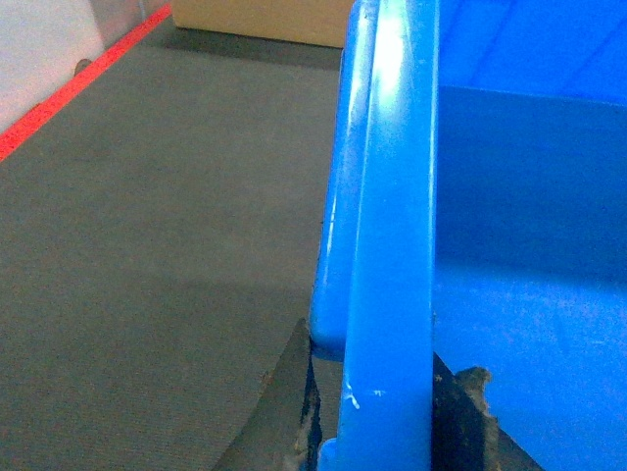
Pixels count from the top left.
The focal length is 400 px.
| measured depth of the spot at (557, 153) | 26.9 centimeters. |
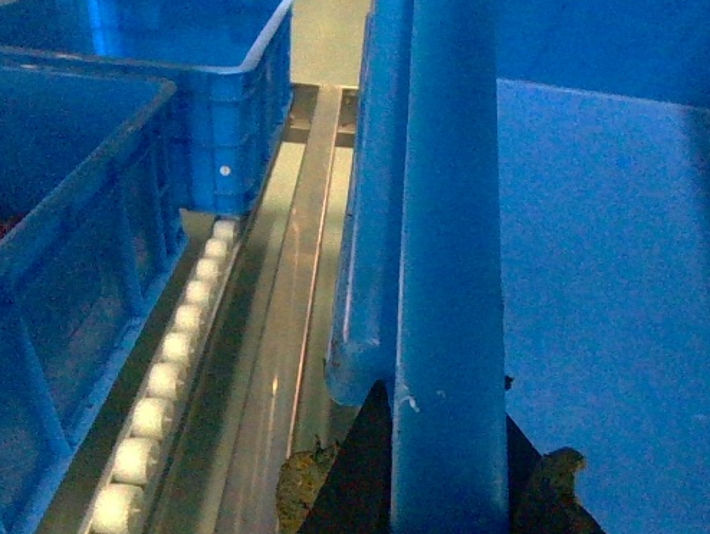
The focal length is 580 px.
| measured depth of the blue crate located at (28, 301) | 31.0 centimeters. |
